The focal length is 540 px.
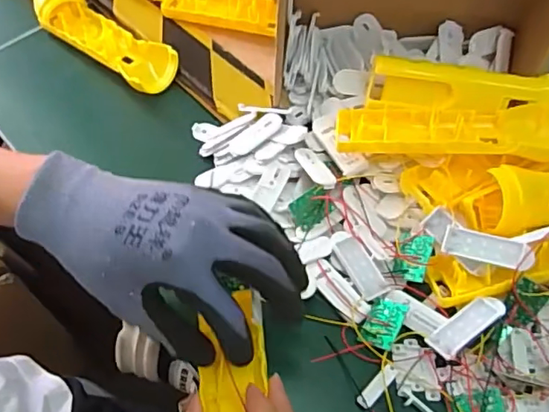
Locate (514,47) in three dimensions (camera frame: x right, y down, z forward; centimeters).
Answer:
(19.7, -12.9, 47.6)

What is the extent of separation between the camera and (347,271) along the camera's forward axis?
0.402 metres

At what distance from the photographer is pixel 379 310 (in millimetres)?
382

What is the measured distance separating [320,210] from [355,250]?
45 mm

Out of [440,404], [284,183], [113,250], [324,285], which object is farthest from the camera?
[284,183]

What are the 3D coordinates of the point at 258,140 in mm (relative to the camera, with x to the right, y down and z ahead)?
(-14, -53, 454)

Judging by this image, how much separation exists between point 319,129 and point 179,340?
0.220 metres

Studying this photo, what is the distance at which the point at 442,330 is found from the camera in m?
0.366

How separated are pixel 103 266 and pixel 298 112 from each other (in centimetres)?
24.8

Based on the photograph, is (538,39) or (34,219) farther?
(538,39)

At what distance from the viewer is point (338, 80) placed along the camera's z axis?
45.8 cm

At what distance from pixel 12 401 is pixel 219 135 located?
290 millimetres

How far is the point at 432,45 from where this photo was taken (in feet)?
1.564

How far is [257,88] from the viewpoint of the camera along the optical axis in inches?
19.68

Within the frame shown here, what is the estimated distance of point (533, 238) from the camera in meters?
0.371

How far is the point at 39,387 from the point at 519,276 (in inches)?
15.99

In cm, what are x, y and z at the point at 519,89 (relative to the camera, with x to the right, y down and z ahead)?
(18.1, -8.4, 42.4)

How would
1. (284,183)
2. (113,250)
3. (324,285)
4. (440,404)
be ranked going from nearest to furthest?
(113,250) → (440,404) → (324,285) → (284,183)

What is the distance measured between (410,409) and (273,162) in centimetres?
21.3

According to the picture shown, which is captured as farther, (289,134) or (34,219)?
(289,134)

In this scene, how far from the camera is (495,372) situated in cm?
36.3

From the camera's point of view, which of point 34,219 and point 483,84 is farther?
point 483,84

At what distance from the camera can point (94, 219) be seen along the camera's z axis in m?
0.287
